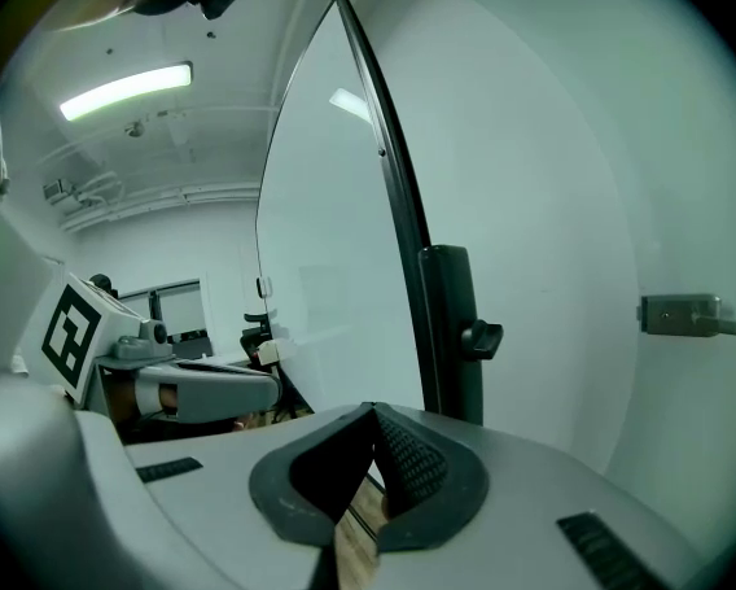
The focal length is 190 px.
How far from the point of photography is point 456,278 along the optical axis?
4.32 inches

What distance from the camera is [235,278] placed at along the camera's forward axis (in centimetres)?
229.8

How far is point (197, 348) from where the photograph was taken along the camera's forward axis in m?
1.98

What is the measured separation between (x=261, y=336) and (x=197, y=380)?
1943 mm

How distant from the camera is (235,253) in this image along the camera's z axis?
231.8cm

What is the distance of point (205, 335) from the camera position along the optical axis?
208.4 centimetres

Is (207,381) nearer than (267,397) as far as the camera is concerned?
Yes

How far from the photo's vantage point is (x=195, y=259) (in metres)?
2.09

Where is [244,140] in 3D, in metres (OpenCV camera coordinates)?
(-1.688, -2.117, 2.033)

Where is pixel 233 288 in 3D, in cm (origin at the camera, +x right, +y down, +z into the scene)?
(-175.0, -9.7, 227.9)

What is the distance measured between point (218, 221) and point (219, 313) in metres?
1.25

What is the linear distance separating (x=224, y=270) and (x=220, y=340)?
2.980ft

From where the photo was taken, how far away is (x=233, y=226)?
7.629 feet

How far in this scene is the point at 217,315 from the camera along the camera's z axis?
2.16m

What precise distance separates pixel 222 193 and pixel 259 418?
9.331 feet
